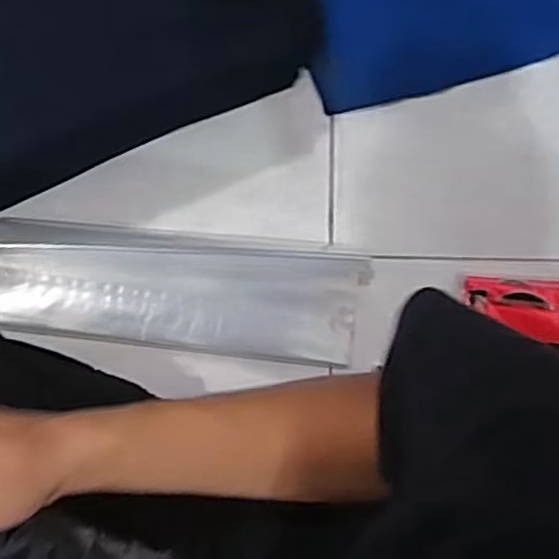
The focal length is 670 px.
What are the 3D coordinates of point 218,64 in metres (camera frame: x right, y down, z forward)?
(-0.056, -0.191, 0.603)

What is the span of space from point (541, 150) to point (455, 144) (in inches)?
3.45

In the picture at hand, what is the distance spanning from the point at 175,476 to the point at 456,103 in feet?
1.648

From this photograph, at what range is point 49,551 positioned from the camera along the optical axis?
34.0cm

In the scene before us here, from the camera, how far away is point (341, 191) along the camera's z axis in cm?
68.6

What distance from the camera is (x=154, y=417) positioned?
36.5 centimetres

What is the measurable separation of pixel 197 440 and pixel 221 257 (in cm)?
30.4

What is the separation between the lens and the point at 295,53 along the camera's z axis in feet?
2.062

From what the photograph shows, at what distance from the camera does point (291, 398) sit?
0.394 metres

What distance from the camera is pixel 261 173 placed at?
2.232 feet

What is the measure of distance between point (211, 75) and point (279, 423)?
34.8cm

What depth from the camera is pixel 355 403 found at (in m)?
0.397

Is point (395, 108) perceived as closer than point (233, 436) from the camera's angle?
No

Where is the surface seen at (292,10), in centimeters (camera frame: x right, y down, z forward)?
(0.9, -23.5, 60.1)

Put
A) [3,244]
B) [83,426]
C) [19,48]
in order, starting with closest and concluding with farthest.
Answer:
1. [83,426]
2. [19,48]
3. [3,244]

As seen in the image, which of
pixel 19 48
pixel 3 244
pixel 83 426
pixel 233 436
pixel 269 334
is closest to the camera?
pixel 83 426

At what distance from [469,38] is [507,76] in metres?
0.054

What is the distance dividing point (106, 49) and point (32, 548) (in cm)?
40.6

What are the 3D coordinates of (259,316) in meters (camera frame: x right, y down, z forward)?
(-0.022, 0.036, 0.657)

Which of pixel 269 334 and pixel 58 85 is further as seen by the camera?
pixel 269 334

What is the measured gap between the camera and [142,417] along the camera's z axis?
1.184 feet

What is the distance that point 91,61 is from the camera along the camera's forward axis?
561mm
